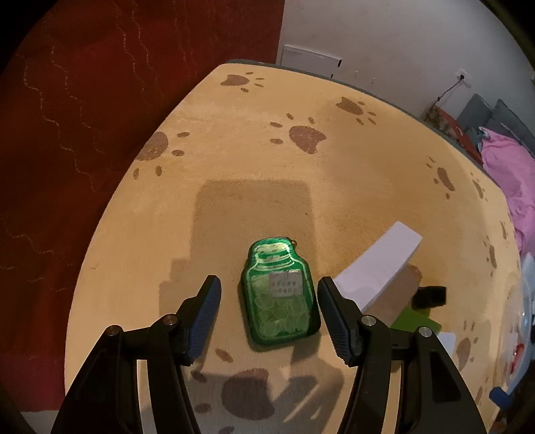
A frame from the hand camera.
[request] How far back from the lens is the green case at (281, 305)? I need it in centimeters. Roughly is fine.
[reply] 11 cm
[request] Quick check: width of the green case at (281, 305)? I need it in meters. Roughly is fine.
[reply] 0.04 m
